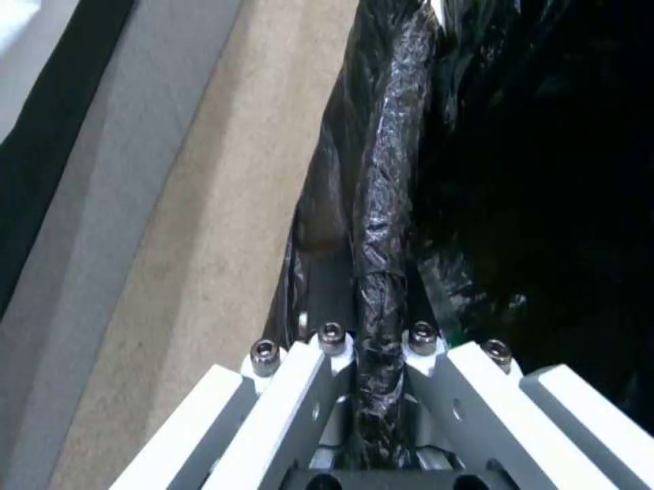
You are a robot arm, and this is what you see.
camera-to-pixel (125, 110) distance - 0.45 m.
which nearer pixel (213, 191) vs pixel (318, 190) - Pixel (318, 190).
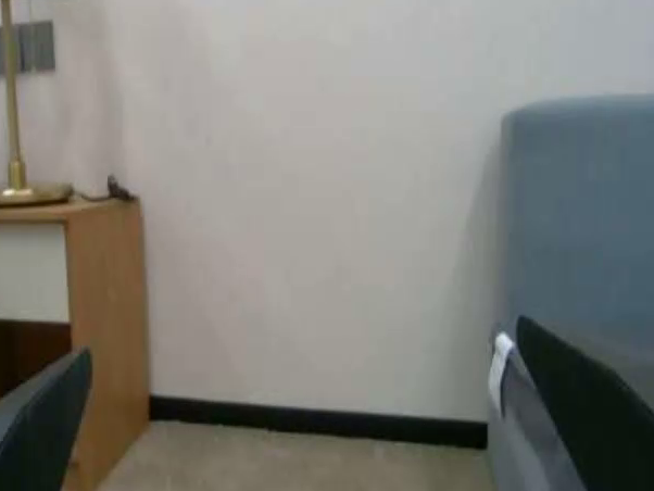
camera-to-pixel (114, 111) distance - 1.26 m.
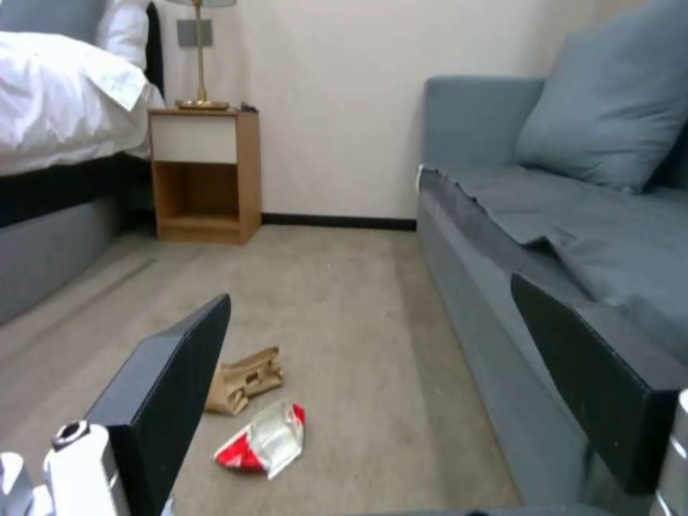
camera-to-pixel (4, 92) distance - 0.91 m.
